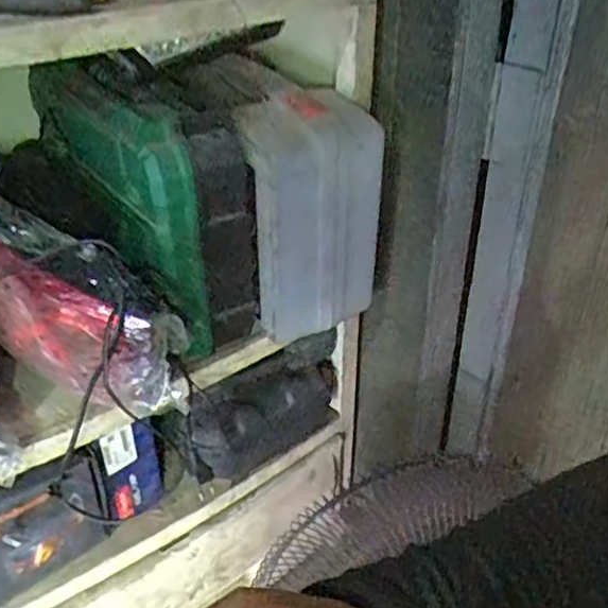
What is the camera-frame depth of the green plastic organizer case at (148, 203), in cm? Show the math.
Opposite edges: (69, 61), (250, 332)
Actual span across the line of sight ≈ 37.4 cm
Span in pixels = √((250 - 69)² + (332 - 61)²) = 326 px
Focal length ≈ 690 px
Distance = focal length · actual span / span in pixels = 690 · 37.4 / 326 = 79.2 cm
